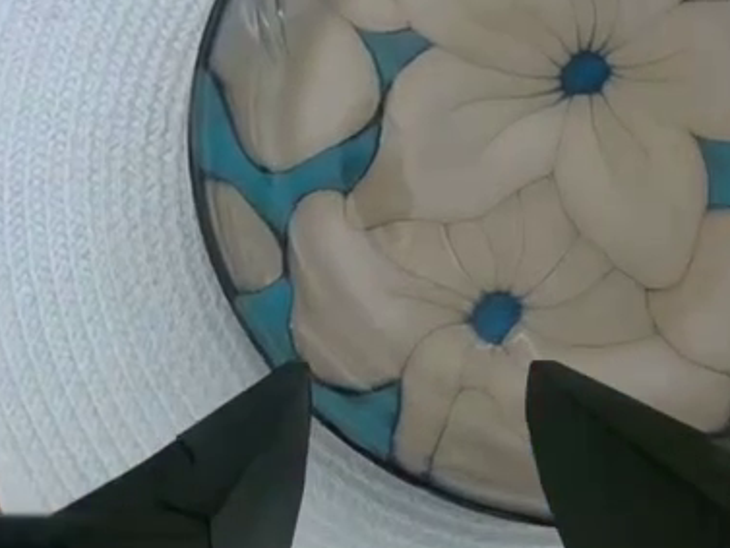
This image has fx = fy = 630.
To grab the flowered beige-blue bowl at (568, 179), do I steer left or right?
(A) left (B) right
B
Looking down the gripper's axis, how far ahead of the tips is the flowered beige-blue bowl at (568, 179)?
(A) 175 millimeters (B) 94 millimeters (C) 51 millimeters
B
